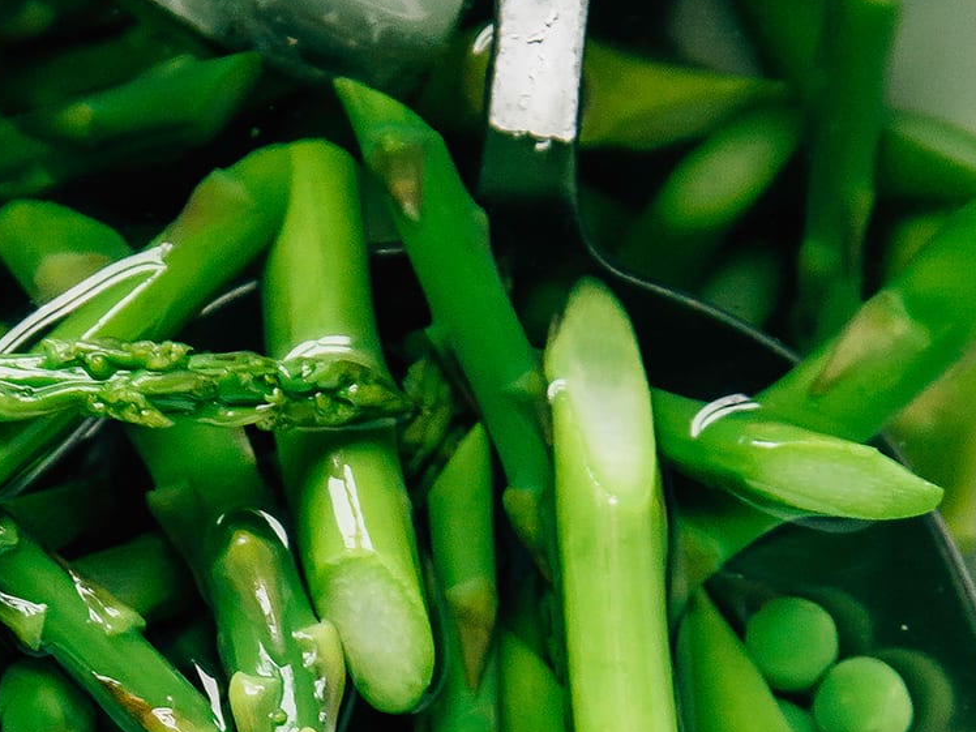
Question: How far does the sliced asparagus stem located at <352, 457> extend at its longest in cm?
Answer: 4.3 centimeters.

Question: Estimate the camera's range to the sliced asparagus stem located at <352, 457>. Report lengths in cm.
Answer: 17.3 centimeters.

